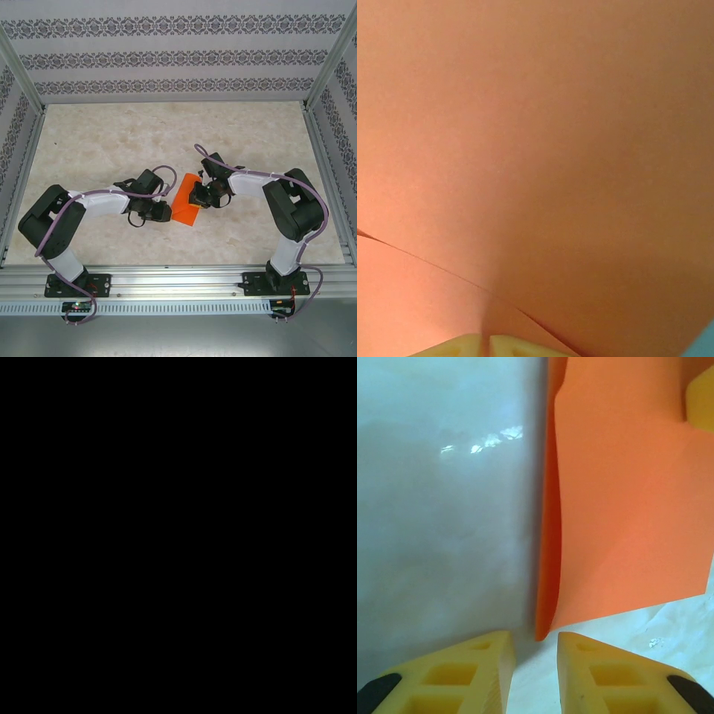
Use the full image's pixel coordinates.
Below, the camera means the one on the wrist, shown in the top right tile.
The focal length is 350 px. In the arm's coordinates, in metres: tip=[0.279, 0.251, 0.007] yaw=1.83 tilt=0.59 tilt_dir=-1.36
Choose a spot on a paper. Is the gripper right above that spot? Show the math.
Paper: at (540, 151)
Spot straight below the gripper: (489, 349)
Error right in the picture ≈ 0.013 m
Error up in the picture ≈ 0.056 m
Picture right, in the arm's axes = (cos(yaw), sin(yaw)) = (cos(1.83), sin(1.83)) = (-0.256, 0.967)
Picture up, in the arm's axes = (-sin(yaw), cos(yaw)) = (-0.967, -0.256)
Move = error right × picture right + error up × picture up = 0.013 × (-0.256, 0.967) + 0.056 × (-0.967, -0.256) = (-0.057, -0.002) m
Target = tip + move = (0.279, 0.251) + (-0.057, -0.002) = (0.222, 0.249) m
Distance to move = √((-0.057)² + (-0.002)²) = 0.057 m
Lined up (within 0.02 m)? 0.057 ≥ 0.02, so no
